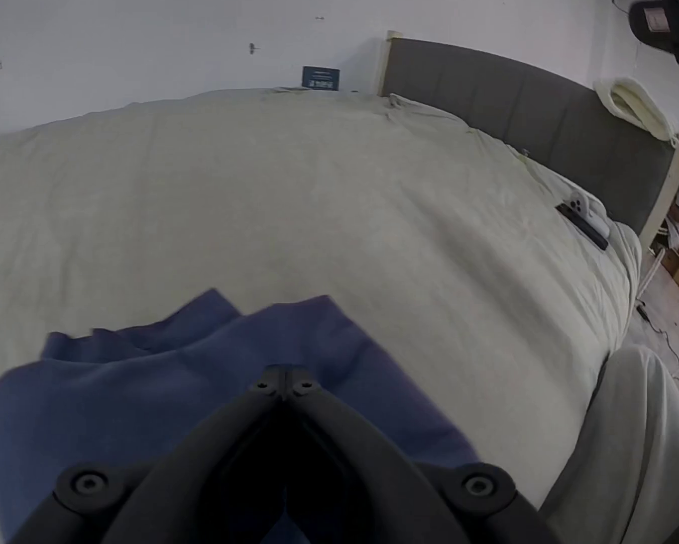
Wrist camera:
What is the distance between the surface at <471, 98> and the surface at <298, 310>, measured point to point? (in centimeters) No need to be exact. 94 cm
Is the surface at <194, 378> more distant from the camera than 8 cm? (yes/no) Yes
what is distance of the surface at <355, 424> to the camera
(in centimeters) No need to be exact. 8 cm
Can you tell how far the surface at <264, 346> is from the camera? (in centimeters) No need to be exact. 17 cm
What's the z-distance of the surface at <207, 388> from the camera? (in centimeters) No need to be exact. 14 cm
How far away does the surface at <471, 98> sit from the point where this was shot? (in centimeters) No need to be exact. 76 cm
